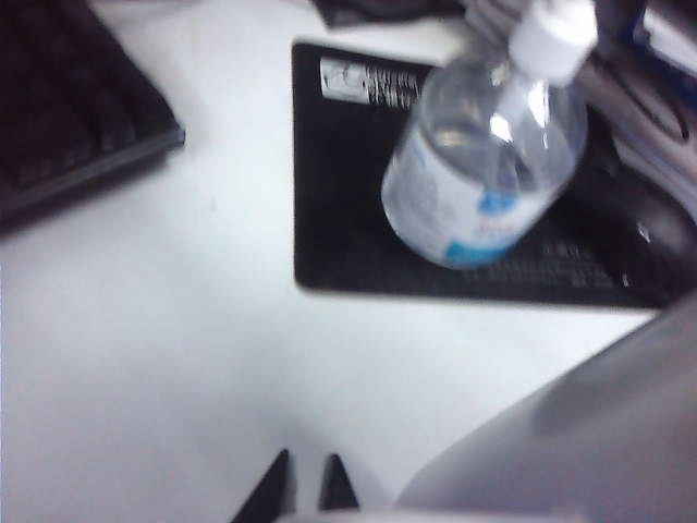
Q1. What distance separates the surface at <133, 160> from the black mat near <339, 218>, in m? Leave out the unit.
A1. 0.109

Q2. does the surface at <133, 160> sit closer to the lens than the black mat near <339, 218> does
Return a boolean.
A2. true

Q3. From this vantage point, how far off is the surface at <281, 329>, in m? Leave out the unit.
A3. 0.236

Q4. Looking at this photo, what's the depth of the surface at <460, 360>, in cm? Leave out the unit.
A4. 25.2

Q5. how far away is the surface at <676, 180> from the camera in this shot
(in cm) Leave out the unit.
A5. 37.8

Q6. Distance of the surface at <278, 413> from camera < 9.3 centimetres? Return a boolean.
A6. false

